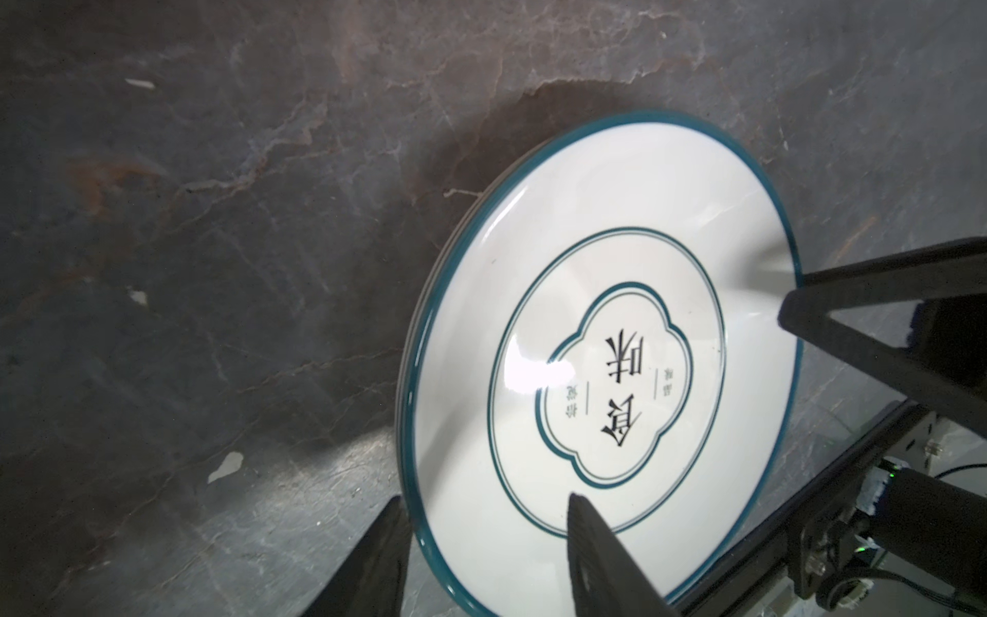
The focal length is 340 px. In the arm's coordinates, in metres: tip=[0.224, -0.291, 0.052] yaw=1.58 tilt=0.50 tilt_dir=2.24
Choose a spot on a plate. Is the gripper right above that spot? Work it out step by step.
Plate: at (601, 363)
Where the gripper would land: (455, 461)
Gap right in the image ~ 0.069 m
Gap up in the image ~ 0.021 m
Image right, in the arm's axes = (cos(yaw), sin(yaw)) = (cos(1.58), sin(1.58)) = (-0.009, 1.000)
Image up, in the arm's axes = (-sin(yaw), cos(yaw)) = (-1.000, -0.009)
Move = gap right * image right + gap up * image up = 0.069 * (-0.009, 1.000) + 0.021 * (-1.000, -0.009) = (-0.022, 0.069) m
Goal = tip + move = (0.224, -0.291) + (-0.022, 0.069) = (0.202, -0.222) m
Length of the move = sqrt((-0.022)**2 + 0.069**2) = 0.072 m
Lined up (within 0.02 m)? 0.072 >= 0.02, so no
